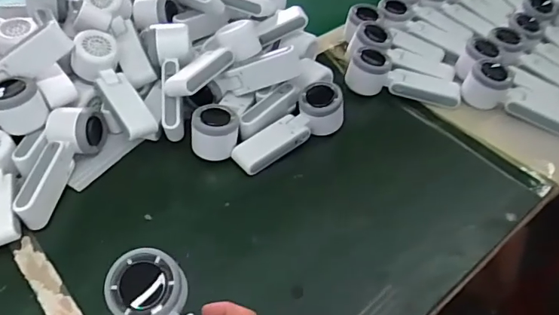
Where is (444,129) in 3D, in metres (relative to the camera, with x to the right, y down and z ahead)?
(0.229, -0.038, 0.661)

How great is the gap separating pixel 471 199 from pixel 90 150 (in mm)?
469

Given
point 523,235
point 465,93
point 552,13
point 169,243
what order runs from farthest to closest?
point 523,235 > point 552,13 > point 465,93 > point 169,243

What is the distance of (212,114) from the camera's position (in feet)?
1.97

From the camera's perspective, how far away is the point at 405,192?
1.875ft

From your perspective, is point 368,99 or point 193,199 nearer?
point 193,199

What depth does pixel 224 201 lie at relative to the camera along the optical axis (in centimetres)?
57.0

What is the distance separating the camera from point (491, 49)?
69.7 cm

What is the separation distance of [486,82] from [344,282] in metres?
0.37

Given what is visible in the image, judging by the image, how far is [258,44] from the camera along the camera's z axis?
0.68m

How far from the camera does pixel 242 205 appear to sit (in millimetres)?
566

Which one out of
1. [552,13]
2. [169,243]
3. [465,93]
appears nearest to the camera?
[169,243]

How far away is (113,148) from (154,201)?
10.8 centimetres

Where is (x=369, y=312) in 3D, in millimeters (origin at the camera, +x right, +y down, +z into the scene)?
(89, 154, 471)

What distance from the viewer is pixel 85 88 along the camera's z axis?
0.63 m

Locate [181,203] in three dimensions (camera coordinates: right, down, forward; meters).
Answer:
(-0.117, 0.054, 0.567)

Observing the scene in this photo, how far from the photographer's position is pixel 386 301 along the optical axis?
48.3 centimetres

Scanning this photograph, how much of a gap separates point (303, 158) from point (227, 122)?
0.11 metres

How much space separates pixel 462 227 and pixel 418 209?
0.168ft

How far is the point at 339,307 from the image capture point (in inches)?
18.57

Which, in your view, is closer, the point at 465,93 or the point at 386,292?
the point at 386,292

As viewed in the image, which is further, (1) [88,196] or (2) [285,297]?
(1) [88,196]

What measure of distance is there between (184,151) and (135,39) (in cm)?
18.4
